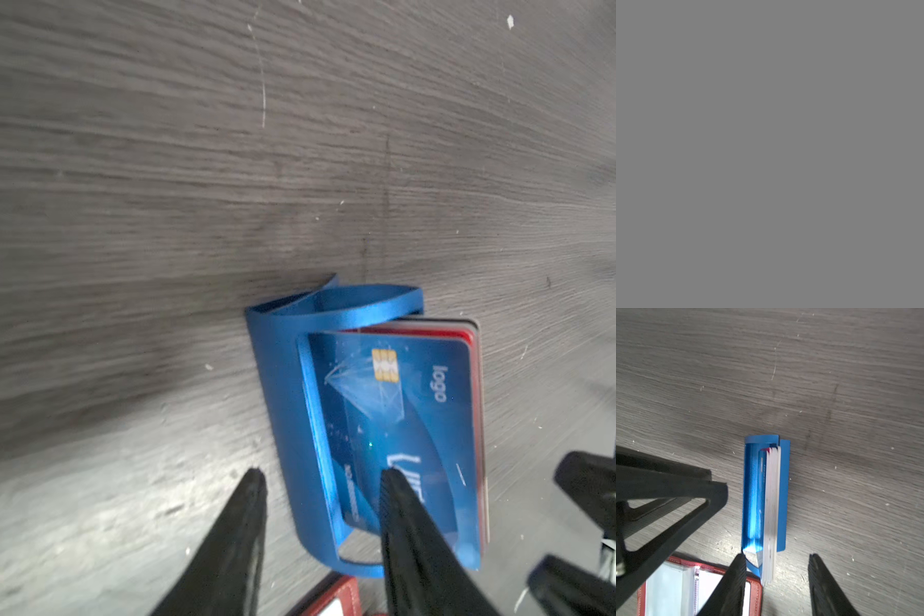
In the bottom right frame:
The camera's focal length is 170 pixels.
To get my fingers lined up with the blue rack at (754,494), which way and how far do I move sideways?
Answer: Around 0.8 inches left.
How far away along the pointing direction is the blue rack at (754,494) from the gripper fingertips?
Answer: About 2.6 inches, forward only.
